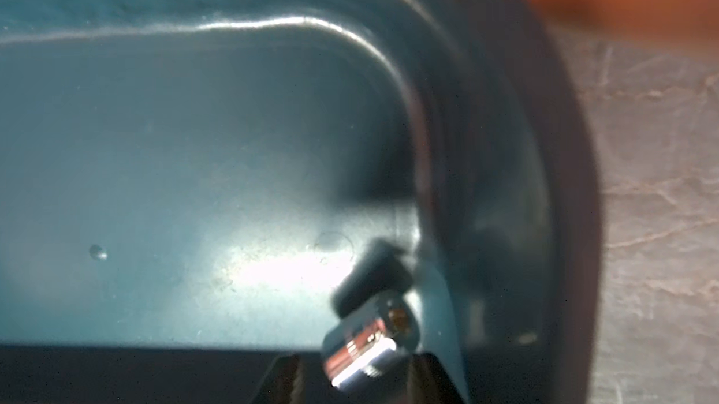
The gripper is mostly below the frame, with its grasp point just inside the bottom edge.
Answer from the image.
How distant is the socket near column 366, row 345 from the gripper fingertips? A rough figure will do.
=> 2 centimetres
